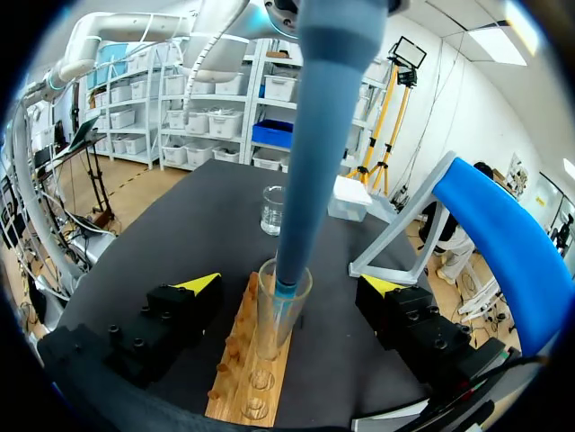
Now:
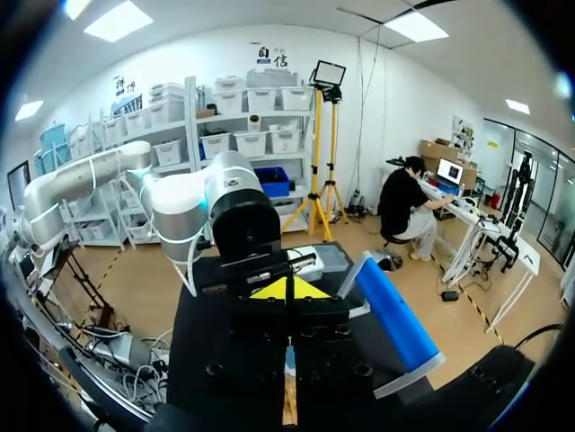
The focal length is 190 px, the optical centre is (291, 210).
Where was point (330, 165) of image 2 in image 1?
[388, 146]
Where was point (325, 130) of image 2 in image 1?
[391, 113]
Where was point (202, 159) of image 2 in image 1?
[260, 97]
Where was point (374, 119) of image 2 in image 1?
[441, 122]
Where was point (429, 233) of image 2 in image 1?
[465, 251]
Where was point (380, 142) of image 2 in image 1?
[441, 148]
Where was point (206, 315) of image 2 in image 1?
[193, 208]
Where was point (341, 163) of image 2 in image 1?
[398, 153]
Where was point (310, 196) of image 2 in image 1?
[359, 169]
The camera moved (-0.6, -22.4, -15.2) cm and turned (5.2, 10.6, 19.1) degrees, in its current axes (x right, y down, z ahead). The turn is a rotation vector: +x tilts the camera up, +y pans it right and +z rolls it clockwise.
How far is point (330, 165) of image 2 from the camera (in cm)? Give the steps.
In image 1: (388, 146)
Lens distortion: too large to triangulate
Depth ~ 197.8 cm
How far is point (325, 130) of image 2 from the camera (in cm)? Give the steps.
In image 1: (391, 113)
Lens distortion: too large to triangulate
Depth ~ 219.5 cm
